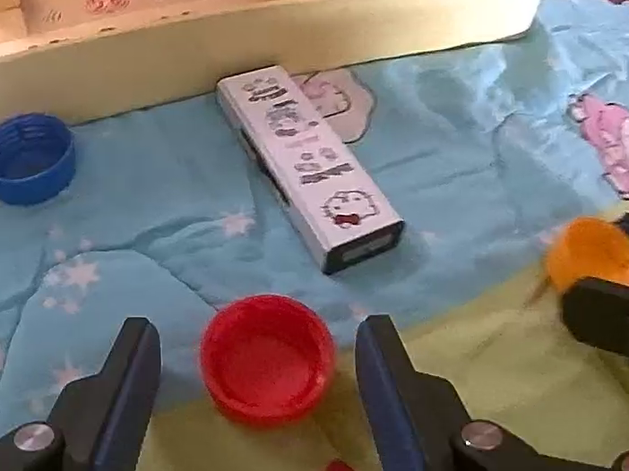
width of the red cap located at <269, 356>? I'd estimate 31 millimeters.
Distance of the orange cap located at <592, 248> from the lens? It's about 136 millimeters away.
